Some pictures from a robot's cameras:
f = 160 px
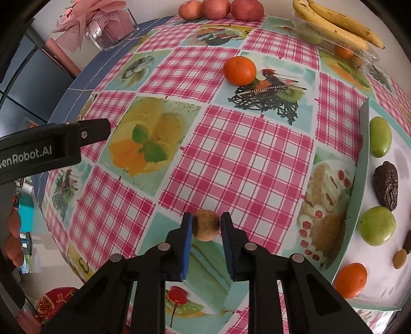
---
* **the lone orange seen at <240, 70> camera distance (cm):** 14.1
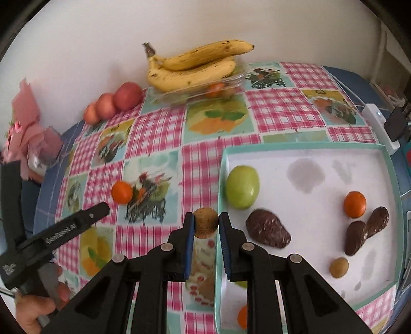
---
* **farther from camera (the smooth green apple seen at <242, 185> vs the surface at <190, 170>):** surface at <190, 170>
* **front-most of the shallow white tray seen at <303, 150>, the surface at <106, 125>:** shallow white tray seen at <303, 150>
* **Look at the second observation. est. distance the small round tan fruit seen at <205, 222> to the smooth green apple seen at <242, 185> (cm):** 6.3
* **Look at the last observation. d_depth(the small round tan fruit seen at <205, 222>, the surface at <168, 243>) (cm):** 4.1
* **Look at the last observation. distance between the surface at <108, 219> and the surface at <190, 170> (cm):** 17.5
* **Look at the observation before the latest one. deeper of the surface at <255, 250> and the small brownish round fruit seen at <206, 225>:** small brownish round fruit seen at <206, 225>
